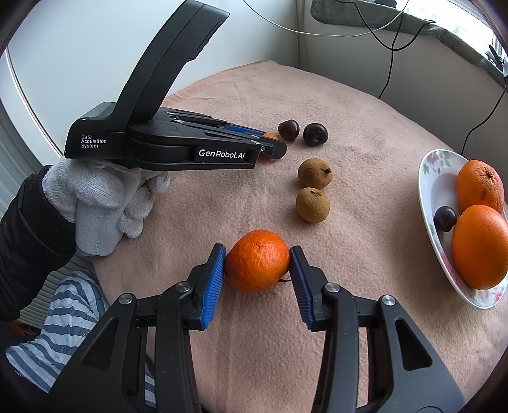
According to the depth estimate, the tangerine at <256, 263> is 9.9 centimeters from the camera.
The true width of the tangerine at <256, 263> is 4.0 centimeters.
